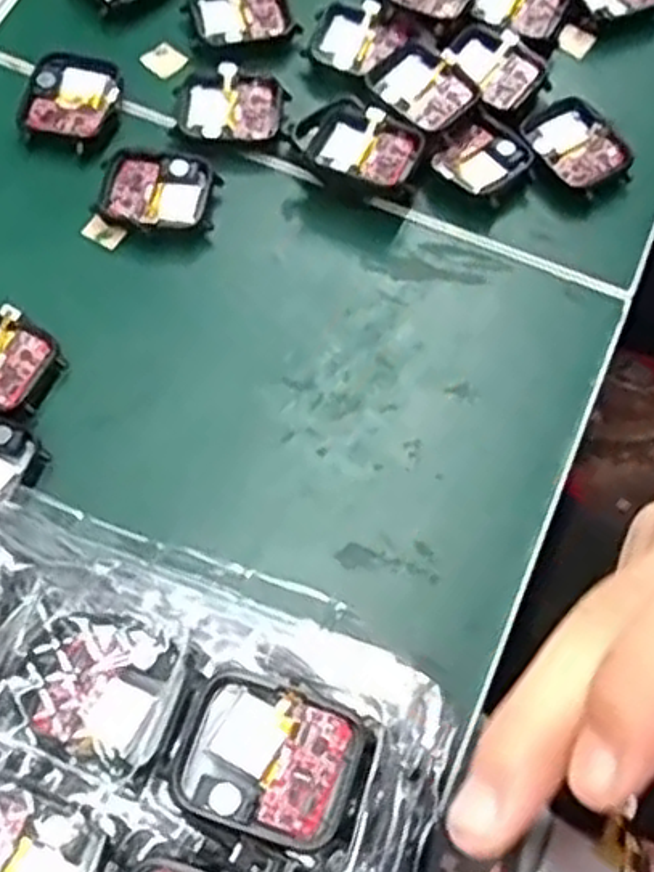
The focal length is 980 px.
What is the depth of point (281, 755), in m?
0.239
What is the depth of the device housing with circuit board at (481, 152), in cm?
40.8
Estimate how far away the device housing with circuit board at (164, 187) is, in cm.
39.5
